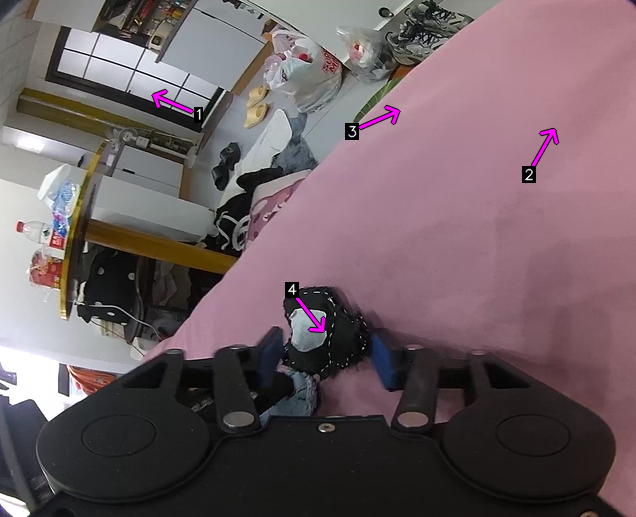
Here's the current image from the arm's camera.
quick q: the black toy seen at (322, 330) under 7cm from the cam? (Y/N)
N.
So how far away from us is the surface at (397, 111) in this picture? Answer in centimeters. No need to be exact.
Approx. 16cm.
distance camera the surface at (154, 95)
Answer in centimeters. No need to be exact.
Approx. 203cm.
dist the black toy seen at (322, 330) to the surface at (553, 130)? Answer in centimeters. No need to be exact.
Approx. 14cm.
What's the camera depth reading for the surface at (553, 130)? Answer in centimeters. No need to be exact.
Approx. 9cm.
